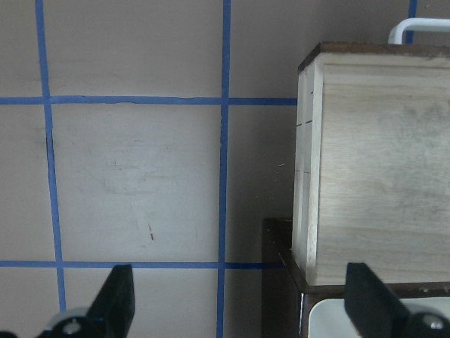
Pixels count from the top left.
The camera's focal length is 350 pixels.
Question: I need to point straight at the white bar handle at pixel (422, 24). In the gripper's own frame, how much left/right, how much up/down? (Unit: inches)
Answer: right by 7.1in and up by 5.8in

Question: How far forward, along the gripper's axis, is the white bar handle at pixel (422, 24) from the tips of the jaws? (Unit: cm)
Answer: 21.2cm

